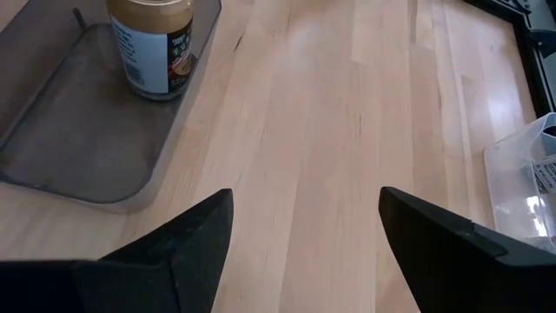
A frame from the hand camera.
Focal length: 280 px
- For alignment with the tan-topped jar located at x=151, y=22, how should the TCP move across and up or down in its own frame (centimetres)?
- The gripper should go 9.4 cm left and 7.3 cm up.
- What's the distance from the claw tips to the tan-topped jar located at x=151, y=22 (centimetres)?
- Around 16.1 cm, I'd say.
